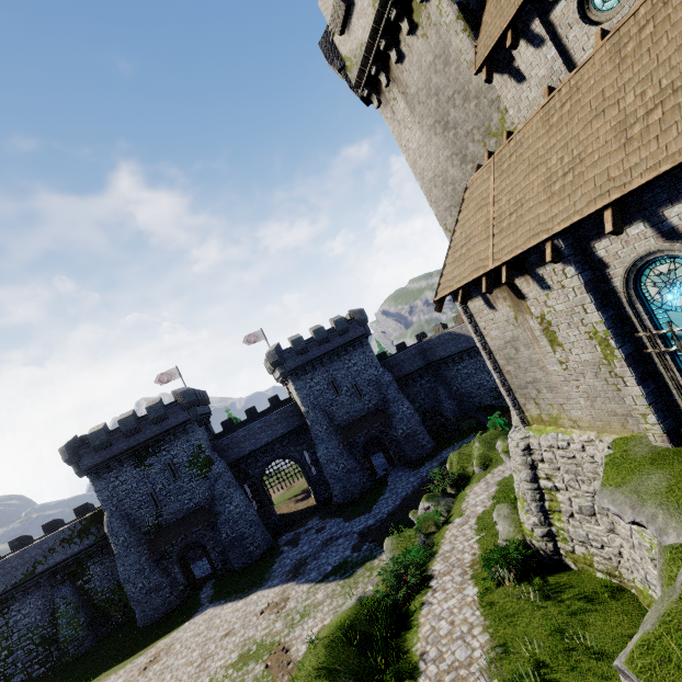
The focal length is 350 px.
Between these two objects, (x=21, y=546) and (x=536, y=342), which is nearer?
(x=536, y=342)

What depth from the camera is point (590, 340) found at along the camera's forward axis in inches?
363

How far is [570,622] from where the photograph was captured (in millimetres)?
9986

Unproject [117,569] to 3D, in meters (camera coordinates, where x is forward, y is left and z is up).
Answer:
(30.50, 19.42, -19.91)

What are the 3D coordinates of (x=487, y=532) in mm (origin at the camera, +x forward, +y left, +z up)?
(16377, -6784, -8890)

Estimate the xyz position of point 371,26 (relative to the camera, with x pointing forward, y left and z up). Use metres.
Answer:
(14.52, -1.25, 13.05)

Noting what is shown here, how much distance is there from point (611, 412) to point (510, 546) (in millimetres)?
6673

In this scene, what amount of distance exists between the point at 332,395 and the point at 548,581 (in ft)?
89.2

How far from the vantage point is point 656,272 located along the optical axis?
733 centimetres

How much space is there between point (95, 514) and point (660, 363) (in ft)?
140

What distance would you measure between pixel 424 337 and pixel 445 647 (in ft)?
121

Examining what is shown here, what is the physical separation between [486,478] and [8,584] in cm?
4144

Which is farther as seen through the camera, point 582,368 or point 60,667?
point 60,667

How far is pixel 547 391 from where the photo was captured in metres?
11.3

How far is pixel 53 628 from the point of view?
31.4m

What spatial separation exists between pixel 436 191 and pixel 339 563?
24.1 meters

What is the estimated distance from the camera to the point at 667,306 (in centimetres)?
742

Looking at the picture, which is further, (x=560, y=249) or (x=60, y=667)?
(x=60, y=667)

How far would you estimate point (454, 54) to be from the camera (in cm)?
1248

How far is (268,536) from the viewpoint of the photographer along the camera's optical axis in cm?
3425

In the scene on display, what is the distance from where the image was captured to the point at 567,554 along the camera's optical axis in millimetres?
12022

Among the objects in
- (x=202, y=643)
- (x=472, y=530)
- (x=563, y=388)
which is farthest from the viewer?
(x=202, y=643)

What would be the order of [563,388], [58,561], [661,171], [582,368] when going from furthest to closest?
[58,561] → [563,388] → [582,368] → [661,171]
